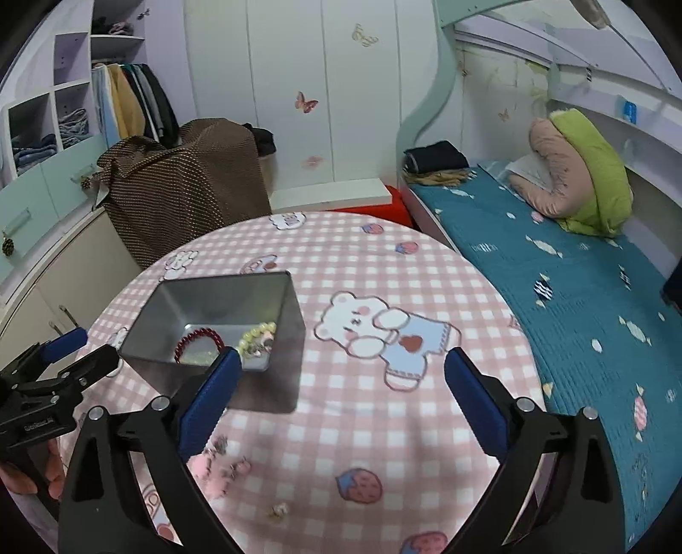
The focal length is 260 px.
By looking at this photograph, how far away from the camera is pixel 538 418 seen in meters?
0.05

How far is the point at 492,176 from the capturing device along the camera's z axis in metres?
1.30

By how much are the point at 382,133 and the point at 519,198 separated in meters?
0.83

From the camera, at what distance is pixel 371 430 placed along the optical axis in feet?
0.55

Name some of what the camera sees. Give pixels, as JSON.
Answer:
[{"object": "bunk bed", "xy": [576, 273]}]

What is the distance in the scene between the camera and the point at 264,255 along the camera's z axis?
1.176 feet

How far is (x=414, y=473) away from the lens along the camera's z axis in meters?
0.14

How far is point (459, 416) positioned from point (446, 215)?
95.6cm

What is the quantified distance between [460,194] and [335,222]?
977 mm

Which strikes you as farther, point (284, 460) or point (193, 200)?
point (193, 200)

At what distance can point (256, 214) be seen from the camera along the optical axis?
1.05 meters

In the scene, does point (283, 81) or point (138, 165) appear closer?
point (138, 165)

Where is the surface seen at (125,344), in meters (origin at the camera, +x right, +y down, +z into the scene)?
(-0.180, 0.057, 0.159)

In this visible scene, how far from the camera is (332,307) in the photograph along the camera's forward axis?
26.9cm

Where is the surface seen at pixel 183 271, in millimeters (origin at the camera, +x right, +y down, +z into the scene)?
(-240, -8, 350)

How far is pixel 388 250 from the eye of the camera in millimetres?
338

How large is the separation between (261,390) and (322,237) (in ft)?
0.85

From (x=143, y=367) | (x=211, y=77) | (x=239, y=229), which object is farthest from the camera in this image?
(x=211, y=77)
